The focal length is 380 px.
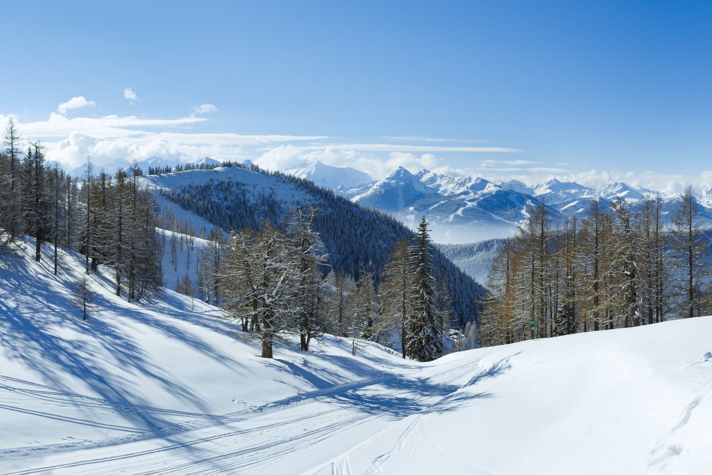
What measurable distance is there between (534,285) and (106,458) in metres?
29.1

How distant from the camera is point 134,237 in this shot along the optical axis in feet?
114

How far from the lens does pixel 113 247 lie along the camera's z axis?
34156mm

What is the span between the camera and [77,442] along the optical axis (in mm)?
11844

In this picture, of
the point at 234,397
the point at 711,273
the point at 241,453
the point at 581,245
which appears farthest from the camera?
the point at 581,245

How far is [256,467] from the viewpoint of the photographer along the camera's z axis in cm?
1114

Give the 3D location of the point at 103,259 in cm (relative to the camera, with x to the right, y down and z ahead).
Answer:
(-2621, 228, 3931)

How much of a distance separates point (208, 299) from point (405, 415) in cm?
5333

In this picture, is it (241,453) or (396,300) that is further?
(396,300)

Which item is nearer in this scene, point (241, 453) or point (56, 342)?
point (241, 453)

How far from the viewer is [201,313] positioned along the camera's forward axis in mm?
39250

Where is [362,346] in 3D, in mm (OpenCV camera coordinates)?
(686, 11205, 38906)

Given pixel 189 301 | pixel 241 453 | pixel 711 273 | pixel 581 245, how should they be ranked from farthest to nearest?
pixel 189 301 → pixel 581 245 → pixel 711 273 → pixel 241 453

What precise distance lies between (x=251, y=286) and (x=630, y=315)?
81.9 feet

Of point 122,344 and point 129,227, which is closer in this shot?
point 122,344

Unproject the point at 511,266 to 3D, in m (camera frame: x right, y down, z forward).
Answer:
(16.64, 3.08, 40.38)

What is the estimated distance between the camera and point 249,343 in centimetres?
2731

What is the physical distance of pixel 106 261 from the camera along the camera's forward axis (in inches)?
1323

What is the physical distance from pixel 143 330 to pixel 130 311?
5.71m

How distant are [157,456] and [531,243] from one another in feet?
94.0

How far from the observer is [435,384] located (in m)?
22.6

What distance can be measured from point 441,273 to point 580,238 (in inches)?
862

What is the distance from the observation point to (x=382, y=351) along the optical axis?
127 feet
